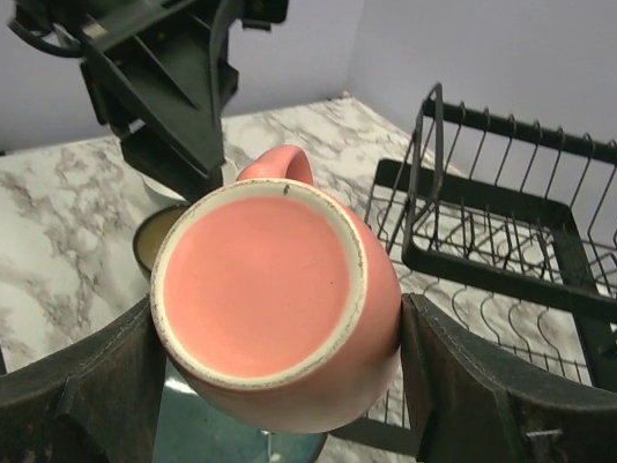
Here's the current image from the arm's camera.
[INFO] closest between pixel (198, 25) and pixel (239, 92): pixel (198, 25)
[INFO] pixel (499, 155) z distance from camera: 74.7 cm
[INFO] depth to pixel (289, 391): 10.5 cm
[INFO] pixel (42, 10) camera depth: 27.5 cm
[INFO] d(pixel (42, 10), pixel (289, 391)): 28.7 cm
